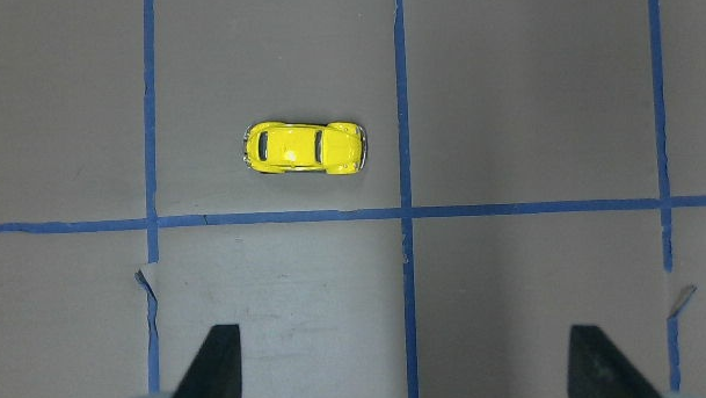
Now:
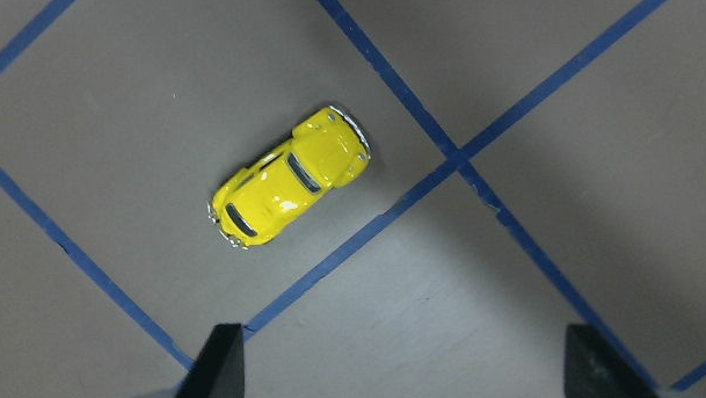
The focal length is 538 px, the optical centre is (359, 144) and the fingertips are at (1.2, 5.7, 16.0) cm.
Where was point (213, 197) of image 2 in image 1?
[255, 125]
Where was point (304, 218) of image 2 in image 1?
[295, 176]
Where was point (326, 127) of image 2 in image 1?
[349, 134]
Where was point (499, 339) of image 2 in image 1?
[345, 346]
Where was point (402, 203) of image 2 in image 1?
[356, 214]
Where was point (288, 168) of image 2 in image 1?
[312, 136]
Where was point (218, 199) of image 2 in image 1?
[259, 127]
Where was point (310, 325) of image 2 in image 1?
[242, 245]
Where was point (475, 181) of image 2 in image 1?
[407, 233]
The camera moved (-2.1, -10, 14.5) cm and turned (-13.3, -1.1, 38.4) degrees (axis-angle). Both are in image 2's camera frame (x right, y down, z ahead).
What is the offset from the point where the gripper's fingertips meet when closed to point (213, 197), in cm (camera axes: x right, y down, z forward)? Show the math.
Match in image 1: (255, 125)
Lens distortion: small
Without the rotation = (255, 125) rotated by (13.3, 1.1, -38.4) degrees = (233, 74)
Shift in y = 74 - 197 = -123 px
Pixels from centre = 74 - 144 = -70 px
Depth = (focal length × move down - pixels from centre × move ahead) / shift = (538 × (-10) - (-70) × 14.5) / (-123) = (-5380 - (-1015)) / (-123) = -4365 / (-123) = 35.5 cm
Right of the camera = (x - centre x) × depth / focal length = (213 - 359) × 35.5 / 538 = -9.6 cm
Down from the camera = (y - centre y) × depth / focal length = (197 - 144) × 35.5 / 538 = 3.5 cm
Offset = (right, down, depth) - fingertips = (-9.6, 3.5, 35.5) - (1.2, 5.7, 16.0) = (-10.8, -2.2, 19.5) cm
Between the fingers? no
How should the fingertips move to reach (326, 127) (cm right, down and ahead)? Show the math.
Match in image 1: (349, 134)
Lens distortion: small
Without the rotation = (349, 134) rotated by (13.3, 1.1, -38.4) degrees = (313, 21)
Shift in y = 21 - 127 = -106 px
Pixels from centre = 21 - 144 = -123 px
Depth = (focal length × move down - pixels from centre × move ahead) / shift = (538 × (-10) - (-123) × 14.5) / (-106) = (-5380 - (-1783.5)) / (-106) = -3596.5 / (-106) = 33.9 cm
Right of the camera = (x - centre x) × depth / focal length = (326 - 359) × 33.9 / 538 = -2.1 cm
Down from the camera = (y - centre y) × depth / focal length = (127 - 144) × 33.9 / 538 = -1.1 cm
Offset = (right, down, depth) - fingertips = (-2.1, -1.1, 33.9) - (1.2, 5.7, 16.0) = (-3.3, -6.8, 17.9) cm
Between the fingers? no
